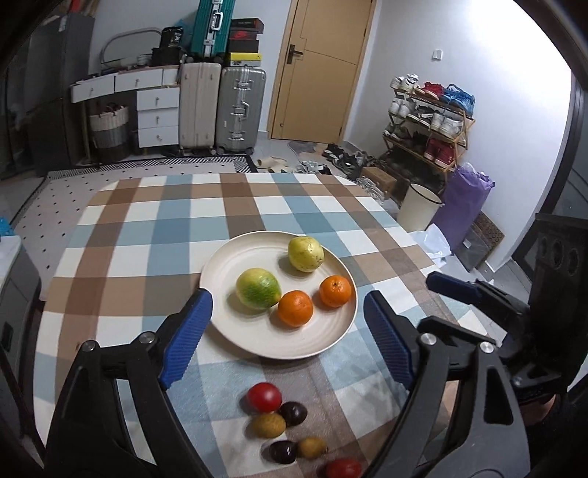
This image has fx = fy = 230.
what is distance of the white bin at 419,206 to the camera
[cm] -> 118.4
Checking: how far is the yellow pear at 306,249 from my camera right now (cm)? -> 29.7
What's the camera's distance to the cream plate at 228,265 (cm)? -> 29.9
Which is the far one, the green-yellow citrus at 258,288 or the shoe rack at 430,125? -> shoe rack
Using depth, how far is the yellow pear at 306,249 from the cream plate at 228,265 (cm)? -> 10.8
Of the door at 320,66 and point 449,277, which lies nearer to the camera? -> point 449,277
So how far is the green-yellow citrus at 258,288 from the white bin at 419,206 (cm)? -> 126.9
